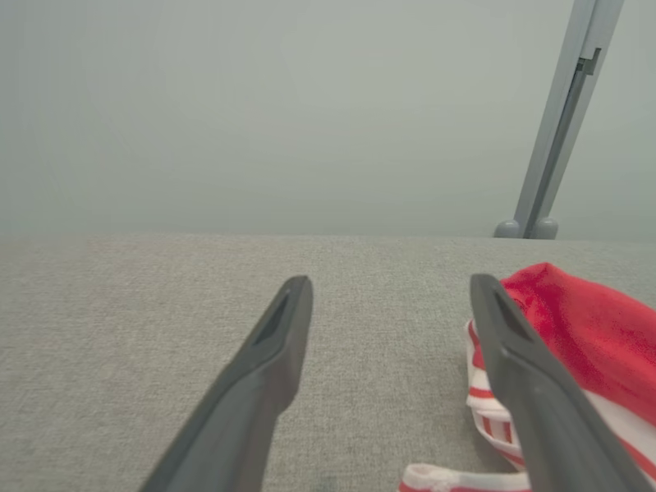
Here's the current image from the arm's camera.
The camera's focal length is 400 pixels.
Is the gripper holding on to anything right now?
No, the gripper's fingers are open with nothing held between them.
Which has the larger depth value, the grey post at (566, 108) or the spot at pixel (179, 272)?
The grey post at (566, 108), by depth.
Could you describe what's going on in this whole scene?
Two gripper fingers reach out over a flat, speckled grey surface with a pale, plain wall behind it. A piece of red and white cloth, partly striped, lies crumpled on the right. Behind it, a metal post rises at a slant near the back edge of the surface.
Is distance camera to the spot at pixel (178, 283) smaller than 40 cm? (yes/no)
Yes.
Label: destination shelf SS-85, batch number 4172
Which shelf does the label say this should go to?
The label says it should go to shelf SS-85.
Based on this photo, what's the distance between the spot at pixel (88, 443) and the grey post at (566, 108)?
About 64.0 cm apart.
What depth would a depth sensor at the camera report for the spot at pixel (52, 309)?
I'd say 26.7 cm.
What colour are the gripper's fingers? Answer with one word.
Grey
